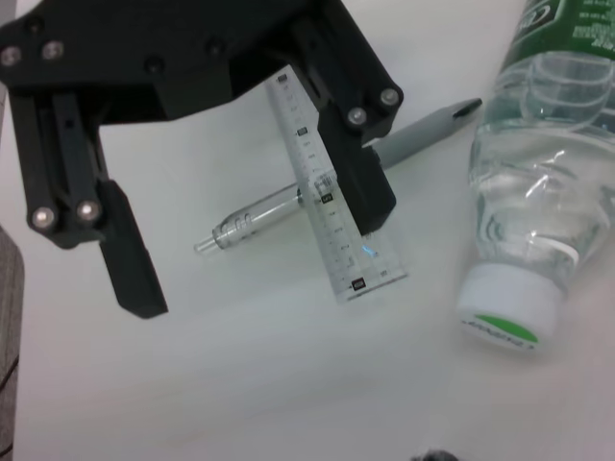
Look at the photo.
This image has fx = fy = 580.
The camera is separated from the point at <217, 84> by 159 mm.
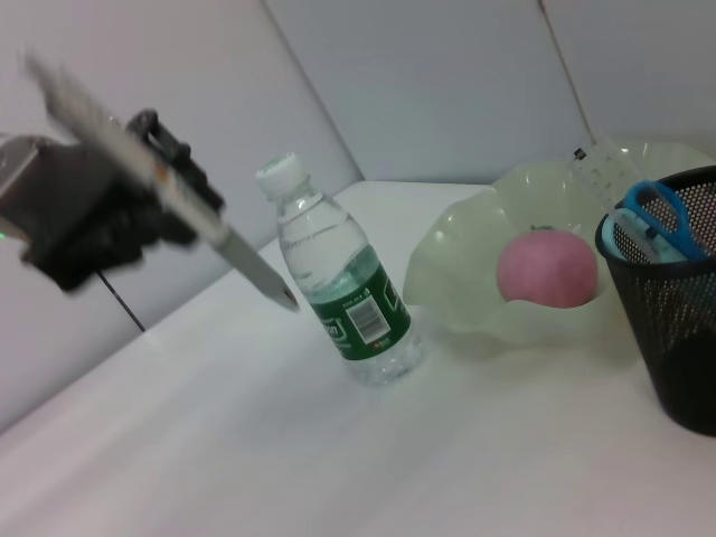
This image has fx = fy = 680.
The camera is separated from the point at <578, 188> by 536 mm.
